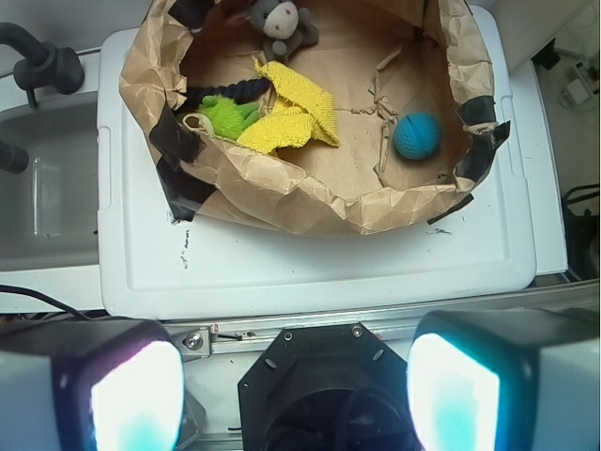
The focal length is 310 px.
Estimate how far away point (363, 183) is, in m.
0.301
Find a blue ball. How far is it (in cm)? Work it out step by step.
Pixel: (417, 133)
Edge pixels: (392, 136), (440, 136)
Size in the image = 440 − 392 = 48 px
Actual size ≈ 4.1 cm
Distance = focal length × actual size / size in the image = 310 × 4.1 / 48 = 26.5 cm
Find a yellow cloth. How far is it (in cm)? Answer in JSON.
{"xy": [286, 117], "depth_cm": 26.2}
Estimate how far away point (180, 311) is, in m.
0.283
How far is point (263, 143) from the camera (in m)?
0.255
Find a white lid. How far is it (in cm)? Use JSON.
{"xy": [310, 262], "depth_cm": 28.9}
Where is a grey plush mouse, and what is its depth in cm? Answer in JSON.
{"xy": [282, 23], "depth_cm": 25.9}
